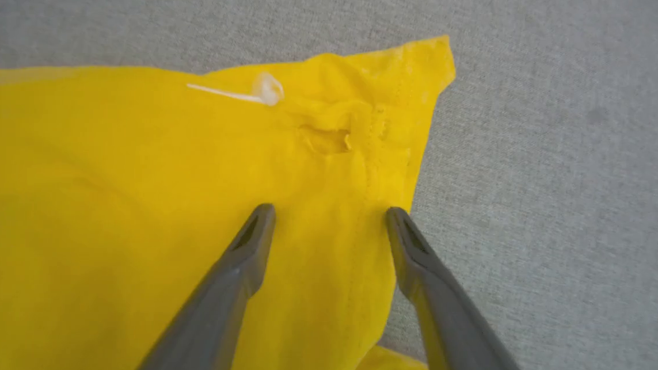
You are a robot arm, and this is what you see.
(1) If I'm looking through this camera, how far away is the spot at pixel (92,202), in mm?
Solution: 101 mm.
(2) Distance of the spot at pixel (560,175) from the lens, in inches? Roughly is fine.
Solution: 5 in.
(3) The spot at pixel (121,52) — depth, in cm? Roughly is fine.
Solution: 11 cm.
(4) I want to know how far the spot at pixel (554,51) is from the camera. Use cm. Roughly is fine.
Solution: 14 cm.
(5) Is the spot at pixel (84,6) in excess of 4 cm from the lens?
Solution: Yes.
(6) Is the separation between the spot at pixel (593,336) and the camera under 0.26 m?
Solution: Yes.
